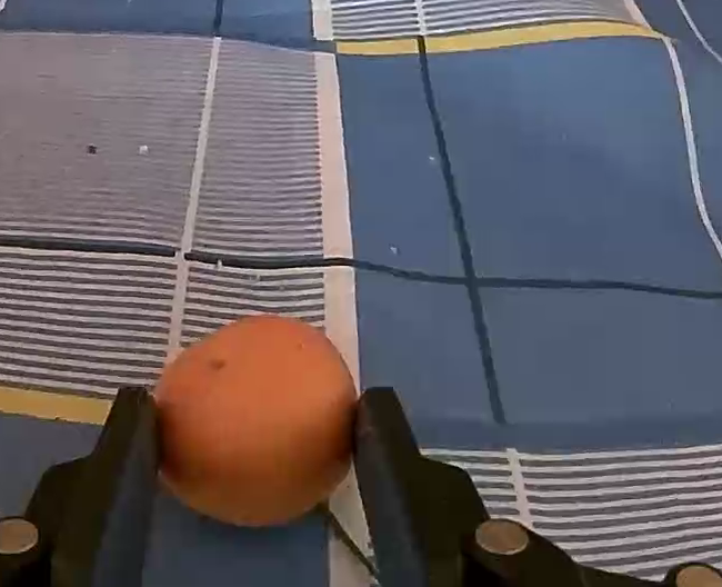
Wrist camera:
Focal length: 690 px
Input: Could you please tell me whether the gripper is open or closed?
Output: Partly open, closed around an object
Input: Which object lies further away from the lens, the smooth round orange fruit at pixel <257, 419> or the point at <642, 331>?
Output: the point at <642, 331>
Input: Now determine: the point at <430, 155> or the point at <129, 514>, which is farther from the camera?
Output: the point at <430, 155>
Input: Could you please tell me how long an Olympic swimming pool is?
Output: 50 metres
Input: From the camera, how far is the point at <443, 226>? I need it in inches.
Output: approximately 7.8 inches
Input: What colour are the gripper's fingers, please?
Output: The gripper's fingers are black.
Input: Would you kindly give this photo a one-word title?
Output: Fruit
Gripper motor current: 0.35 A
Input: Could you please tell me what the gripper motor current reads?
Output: The gripper motor current reads 0.35 A.
